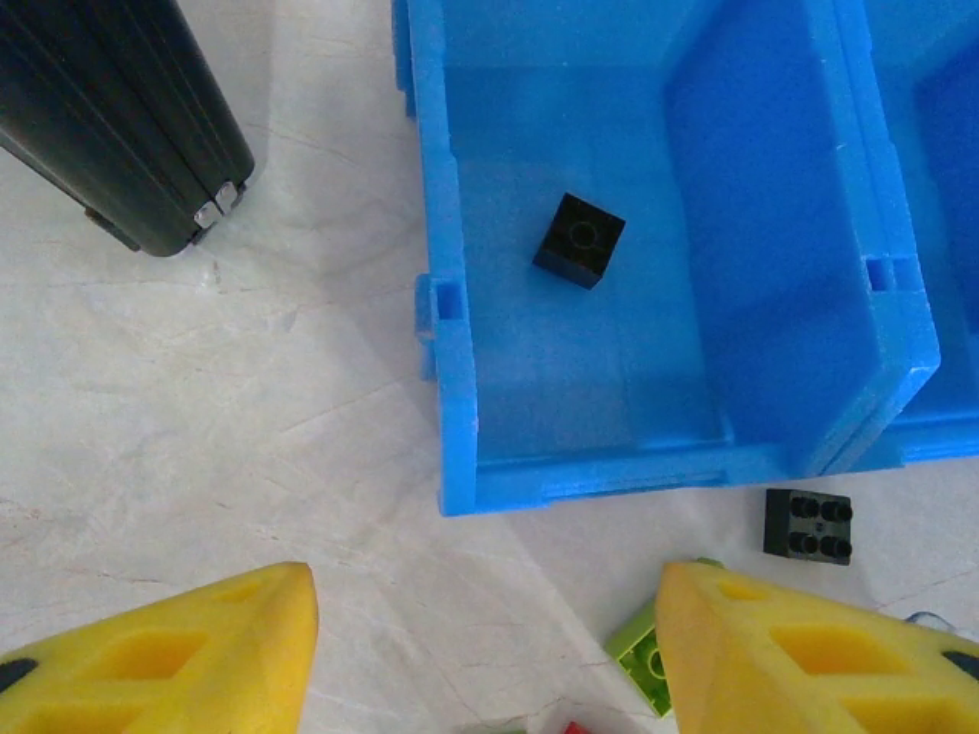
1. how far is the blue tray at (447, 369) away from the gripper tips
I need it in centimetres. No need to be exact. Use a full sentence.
The Euclidean distance from the gripper fingertips to the blue tray at (447, 369) is 9 cm.
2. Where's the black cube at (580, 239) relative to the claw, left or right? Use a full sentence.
Relative to the end effector, the black cube at (580, 239) falls on the right.
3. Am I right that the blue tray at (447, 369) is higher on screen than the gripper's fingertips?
Yes.
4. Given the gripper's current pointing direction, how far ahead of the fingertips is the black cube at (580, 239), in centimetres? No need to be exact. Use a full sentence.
The gripper's remaining advance to be level with the black cube at (580, 239) is 21 cm.
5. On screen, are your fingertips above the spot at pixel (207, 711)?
Yes.
